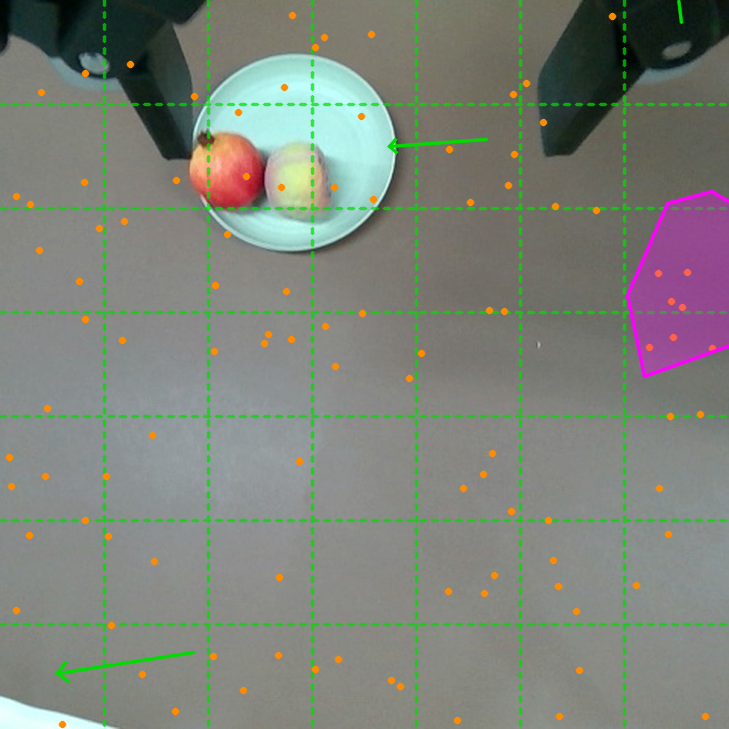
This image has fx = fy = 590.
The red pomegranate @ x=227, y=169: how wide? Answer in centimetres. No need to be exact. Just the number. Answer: 8
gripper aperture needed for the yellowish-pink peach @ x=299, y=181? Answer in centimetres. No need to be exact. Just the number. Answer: 7
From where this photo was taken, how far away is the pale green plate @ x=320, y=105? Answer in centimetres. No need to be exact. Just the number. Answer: 66
